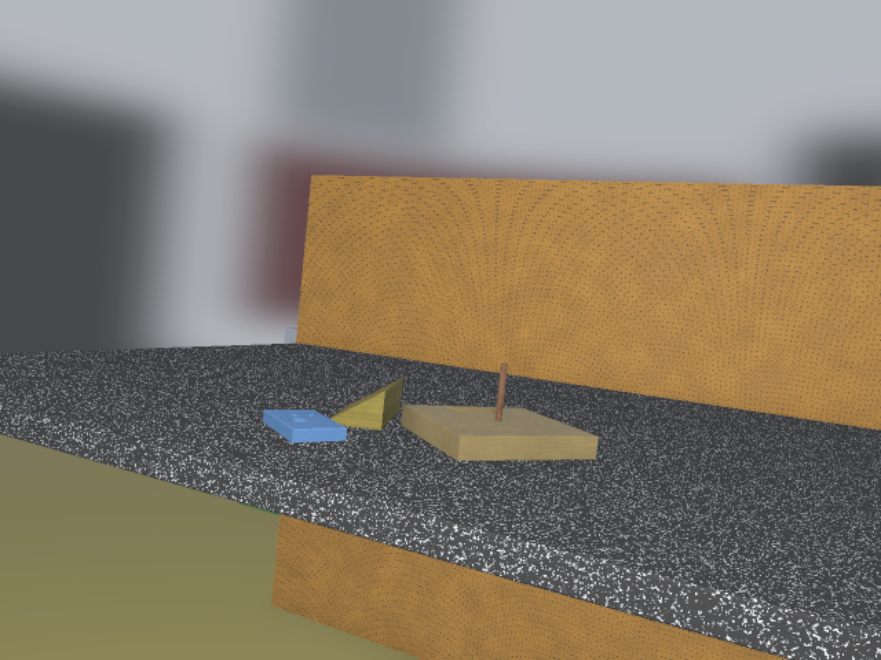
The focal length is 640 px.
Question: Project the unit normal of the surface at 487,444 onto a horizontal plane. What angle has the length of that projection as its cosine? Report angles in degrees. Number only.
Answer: 0

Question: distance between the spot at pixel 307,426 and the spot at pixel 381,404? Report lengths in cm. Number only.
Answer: 11

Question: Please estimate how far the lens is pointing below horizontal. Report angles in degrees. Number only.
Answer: 3

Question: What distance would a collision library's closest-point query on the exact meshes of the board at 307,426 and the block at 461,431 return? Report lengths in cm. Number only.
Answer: 9

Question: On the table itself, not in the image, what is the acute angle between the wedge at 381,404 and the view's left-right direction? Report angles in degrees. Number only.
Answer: 85

